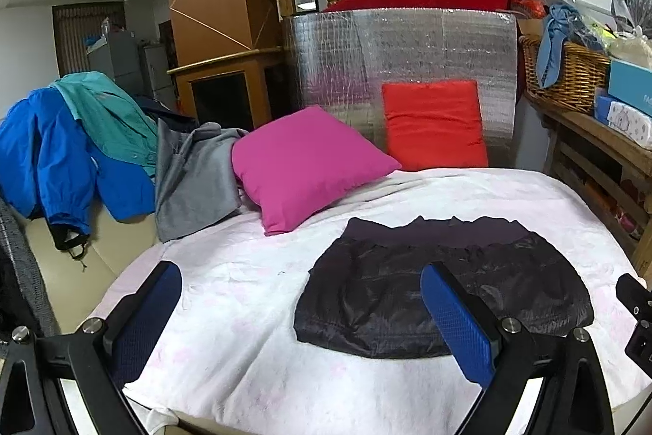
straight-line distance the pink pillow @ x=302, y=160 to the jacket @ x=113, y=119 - 58.9 cm
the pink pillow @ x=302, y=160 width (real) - 36.6 cm
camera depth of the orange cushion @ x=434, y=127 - 100.3 cm
